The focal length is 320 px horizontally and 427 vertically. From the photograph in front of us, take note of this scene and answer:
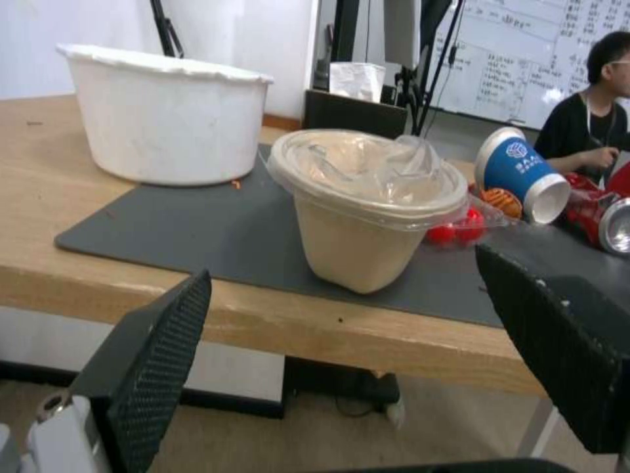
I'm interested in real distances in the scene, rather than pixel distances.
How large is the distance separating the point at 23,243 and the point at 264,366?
2.941 ft

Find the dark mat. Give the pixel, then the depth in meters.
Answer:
[197, 226], 0.270 meters

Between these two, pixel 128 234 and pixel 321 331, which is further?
pixel 128 234

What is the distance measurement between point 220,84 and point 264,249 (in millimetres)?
138

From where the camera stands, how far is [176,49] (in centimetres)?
63.4

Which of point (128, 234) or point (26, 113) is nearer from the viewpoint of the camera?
point (128, 234)

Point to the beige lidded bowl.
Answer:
(367, 203)

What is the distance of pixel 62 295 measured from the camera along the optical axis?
0.639 ft

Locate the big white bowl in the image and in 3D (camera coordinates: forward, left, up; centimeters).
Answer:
(164, 111), at (29.5, 13.8, 8.9)

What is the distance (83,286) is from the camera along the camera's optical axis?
0.193 m

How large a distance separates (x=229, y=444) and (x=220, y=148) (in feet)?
2.832

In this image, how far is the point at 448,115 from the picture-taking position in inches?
104.54

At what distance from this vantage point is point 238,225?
11.12 inches

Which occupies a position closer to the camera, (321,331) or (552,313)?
(552,313)

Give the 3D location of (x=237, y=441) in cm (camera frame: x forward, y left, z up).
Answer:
(99.7, 23.9, -47.4)

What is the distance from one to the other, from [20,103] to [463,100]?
2.671 m

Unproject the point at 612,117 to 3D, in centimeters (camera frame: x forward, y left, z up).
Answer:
(175.9, -165.8, 50.6)

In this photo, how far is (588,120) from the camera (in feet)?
5.824

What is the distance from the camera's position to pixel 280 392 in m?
1.081

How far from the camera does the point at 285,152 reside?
21.6 centimetres
